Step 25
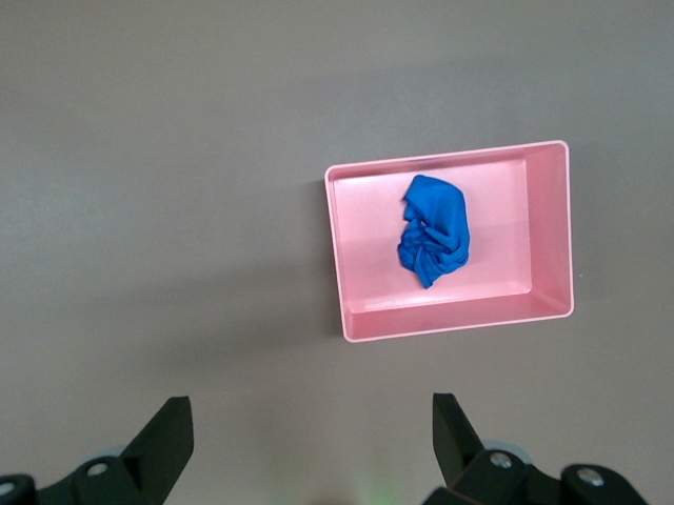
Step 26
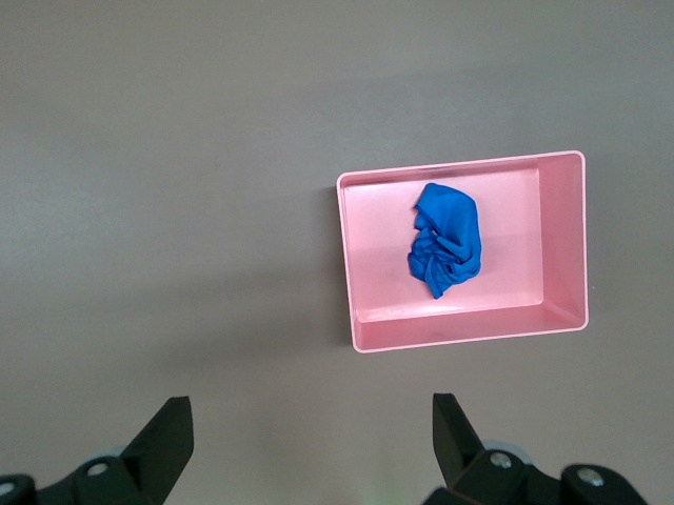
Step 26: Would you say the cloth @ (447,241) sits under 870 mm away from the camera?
Yes
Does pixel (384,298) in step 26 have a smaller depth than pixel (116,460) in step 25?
No
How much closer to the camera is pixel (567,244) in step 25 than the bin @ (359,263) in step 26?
83 mm
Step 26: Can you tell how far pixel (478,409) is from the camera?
669 mm
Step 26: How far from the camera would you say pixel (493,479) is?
98 mm
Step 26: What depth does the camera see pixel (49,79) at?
595 mm
